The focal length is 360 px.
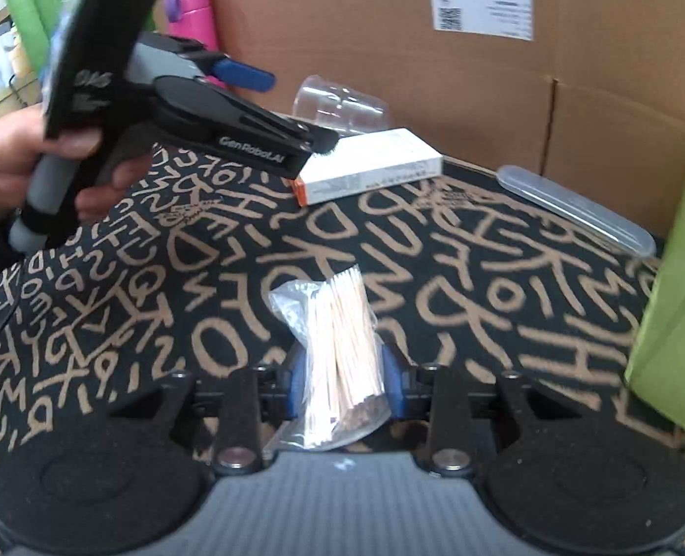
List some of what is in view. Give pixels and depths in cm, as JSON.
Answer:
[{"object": "mat", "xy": [490, 289], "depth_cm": 19.0}]

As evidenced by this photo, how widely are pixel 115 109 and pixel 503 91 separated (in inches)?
10.07

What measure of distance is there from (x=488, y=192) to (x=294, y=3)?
0.273m

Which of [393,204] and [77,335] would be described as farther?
[393,204]

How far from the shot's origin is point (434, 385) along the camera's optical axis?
0.087m

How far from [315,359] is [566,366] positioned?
0.121m

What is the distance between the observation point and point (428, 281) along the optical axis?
0.652 ft

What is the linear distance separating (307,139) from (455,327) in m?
0.123

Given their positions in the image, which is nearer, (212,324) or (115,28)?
(115,28)

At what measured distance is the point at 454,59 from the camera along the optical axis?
0.241 meters

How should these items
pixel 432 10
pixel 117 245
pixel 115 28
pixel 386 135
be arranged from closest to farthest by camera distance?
pixel 115 28
pixel 432 10
pixel 117 245
pixel 386 135

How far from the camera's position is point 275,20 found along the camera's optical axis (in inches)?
12.85

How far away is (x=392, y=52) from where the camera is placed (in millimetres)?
271

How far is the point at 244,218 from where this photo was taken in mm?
260

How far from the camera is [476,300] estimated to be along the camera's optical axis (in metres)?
0.186

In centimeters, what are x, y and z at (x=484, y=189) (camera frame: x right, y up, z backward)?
(11.0, 6.8, -26.0)

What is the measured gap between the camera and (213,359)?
175 mm

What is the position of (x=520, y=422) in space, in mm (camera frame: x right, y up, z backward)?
(37, -31, -66)
